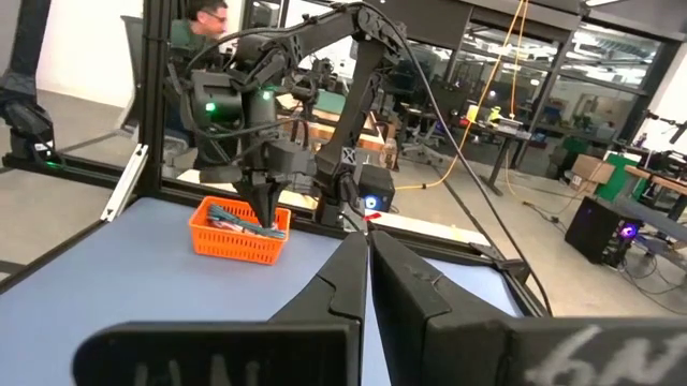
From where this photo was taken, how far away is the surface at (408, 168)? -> 4.30 meters.
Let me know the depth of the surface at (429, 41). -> 3.64 meters.
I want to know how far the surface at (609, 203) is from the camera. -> 2.99 meters.
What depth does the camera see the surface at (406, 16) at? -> 3.55 meters.
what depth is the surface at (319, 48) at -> 0.53 meters.
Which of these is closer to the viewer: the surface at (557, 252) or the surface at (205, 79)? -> The surface at (205, 79).
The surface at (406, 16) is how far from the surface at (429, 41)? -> 0.35 meters.
